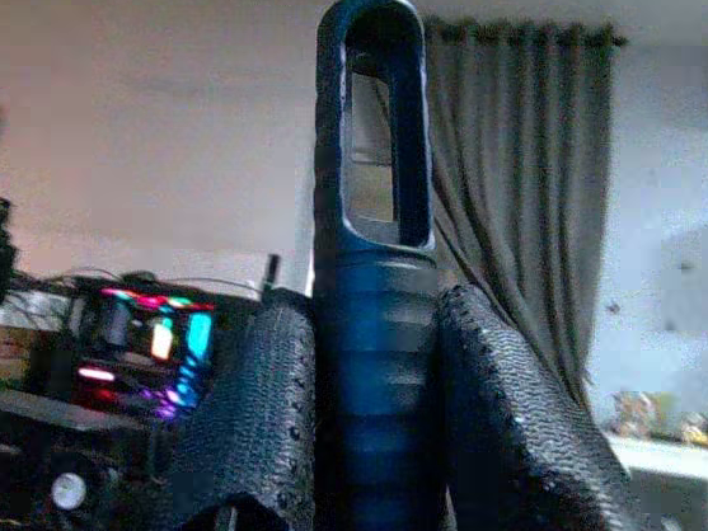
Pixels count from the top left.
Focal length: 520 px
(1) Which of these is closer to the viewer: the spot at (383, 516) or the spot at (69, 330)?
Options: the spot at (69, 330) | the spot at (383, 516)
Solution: the spot at (383, 516)
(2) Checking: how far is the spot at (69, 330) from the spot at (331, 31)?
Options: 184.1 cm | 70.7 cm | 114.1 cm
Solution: 114.1 cm
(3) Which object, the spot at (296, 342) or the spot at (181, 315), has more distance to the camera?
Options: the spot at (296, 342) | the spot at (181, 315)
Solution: the spot at (181, 315)
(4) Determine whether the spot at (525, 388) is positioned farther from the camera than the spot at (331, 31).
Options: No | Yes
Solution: No
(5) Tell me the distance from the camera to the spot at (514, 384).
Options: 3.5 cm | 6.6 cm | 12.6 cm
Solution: 6.6 cm
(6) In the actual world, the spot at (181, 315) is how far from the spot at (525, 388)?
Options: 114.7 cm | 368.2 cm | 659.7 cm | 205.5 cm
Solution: 114.7 cm
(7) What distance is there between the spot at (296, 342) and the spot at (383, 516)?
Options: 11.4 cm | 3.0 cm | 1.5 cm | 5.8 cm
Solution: 3.0 cm
